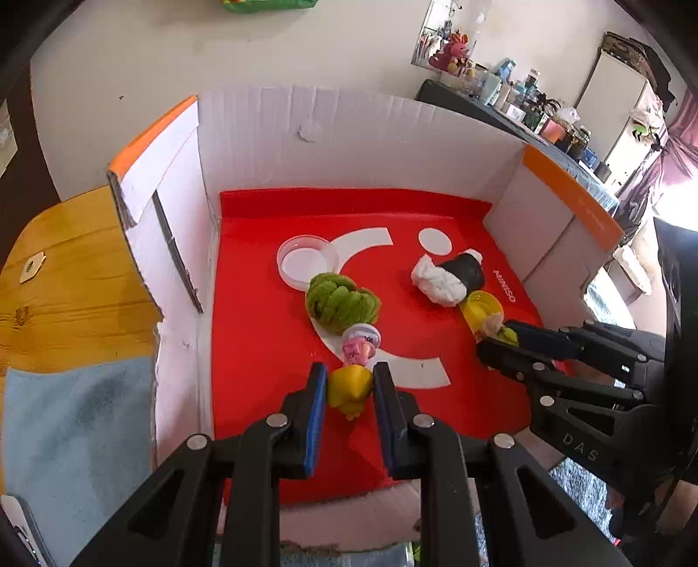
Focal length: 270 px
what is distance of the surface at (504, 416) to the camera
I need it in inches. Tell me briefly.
From the viewpoint of this photo, the surface at (504, 416) is 5.5 inches away.

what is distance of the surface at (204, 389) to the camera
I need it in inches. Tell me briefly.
From the viewpoint of this photo, the surface at (204, 389) is 4.9 inches away.

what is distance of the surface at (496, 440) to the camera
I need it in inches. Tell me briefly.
From the viewpoint of this photo, the surface at (496, 440) is 2.5 inches away.

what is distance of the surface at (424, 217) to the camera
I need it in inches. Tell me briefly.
From the viewpoint of this photo, the surface at (424, 217) is 9.4 inches away.

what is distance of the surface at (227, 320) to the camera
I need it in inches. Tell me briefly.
From the viewpoint of this photo, the surface at (227, 320) is 5.9 inches away.

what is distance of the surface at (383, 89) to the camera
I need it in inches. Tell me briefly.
From the viewpoint of this photo, the surface at (383, 89) is 35.6 inches away.

